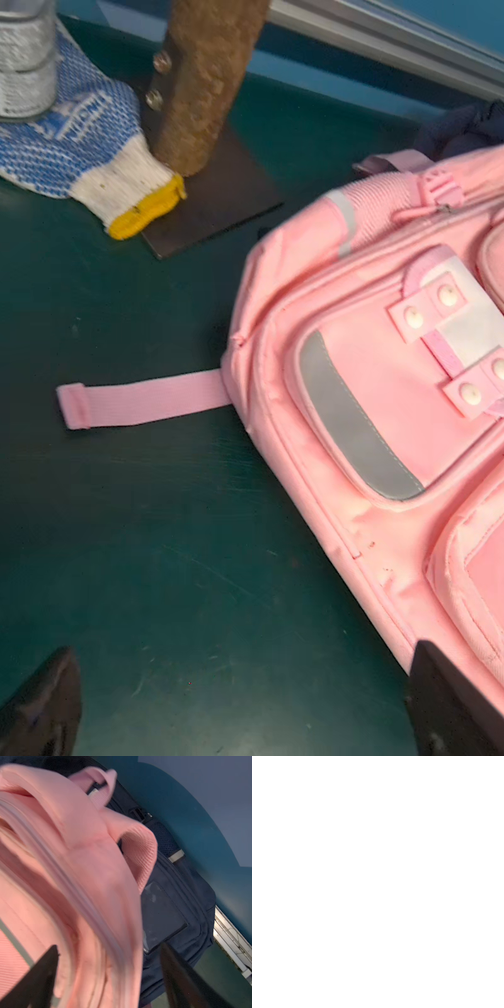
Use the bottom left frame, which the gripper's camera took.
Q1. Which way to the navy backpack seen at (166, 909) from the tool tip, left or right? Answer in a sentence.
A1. The answer is right.

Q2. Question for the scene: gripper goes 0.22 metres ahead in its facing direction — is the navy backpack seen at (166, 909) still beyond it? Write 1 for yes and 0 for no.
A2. 0

